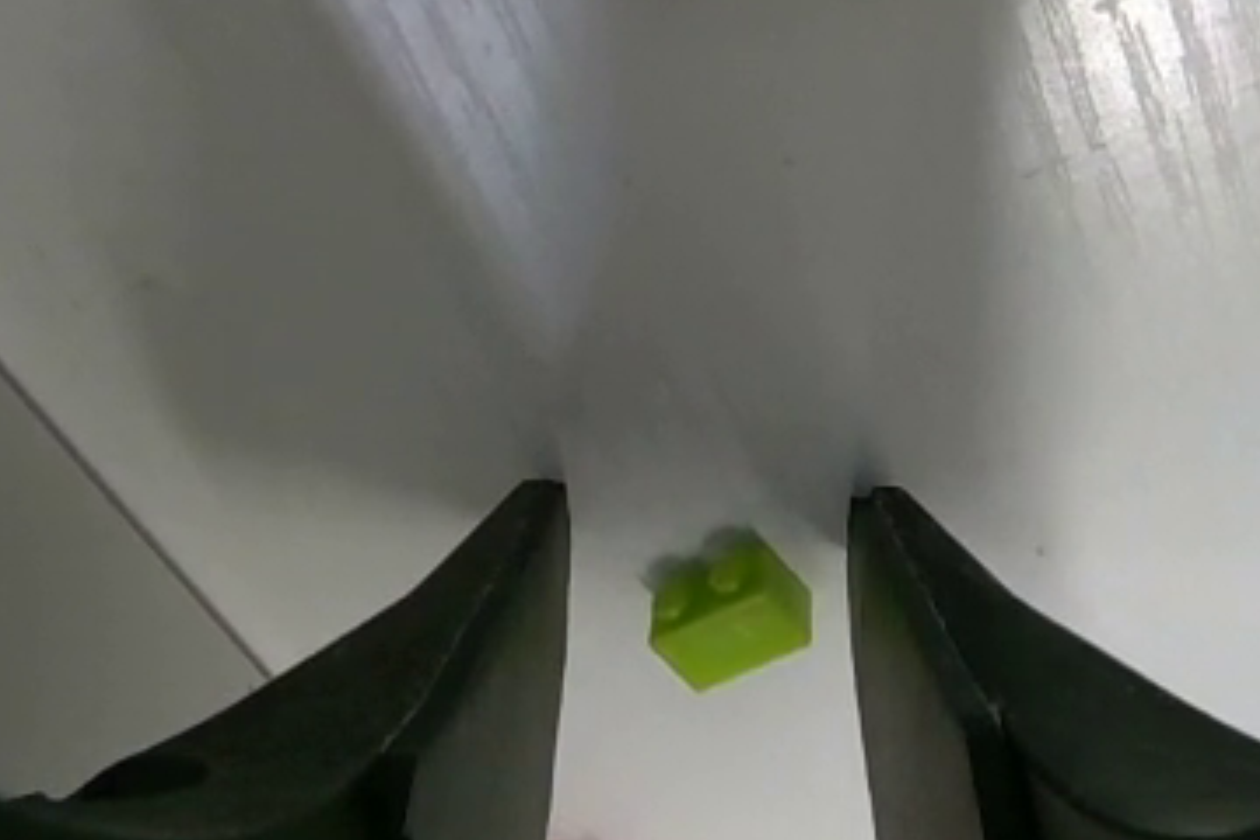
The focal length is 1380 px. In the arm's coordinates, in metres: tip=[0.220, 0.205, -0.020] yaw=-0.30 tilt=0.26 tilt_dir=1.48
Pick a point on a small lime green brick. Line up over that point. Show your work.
Small lime green brick: pixel (733, 607)
Going straight down, the gripper lands at: (707, 503)
Offset right in the image ≈ 0.003 m
Offset up in the image ≈ -0.010 m
Image right, in the arm's axes = (cos(yaw), sin(yaw)) = (cos(-0.30), sin(-0.30)) = (0.955, -0.296)
Image up, in the arm's axes = (-sin(yaw), cos(yaw)) = (0.296, 0.955)
Move = offset right × image right + offset up × image up = 0.003 × (0.955, -0.296) + (-0.010) × (0.296, 0.955) = (0.000, -0.010) m
Target = tip + move = (0.220, 0.205) + (0.000, -0.010) = (0.220, 0.195) m
Length of the move = √(0.000² + (-0.010)²) = 0.010 m
Lined up to begin with (within 0.02 m)? 0.010 < 0.02, so yes
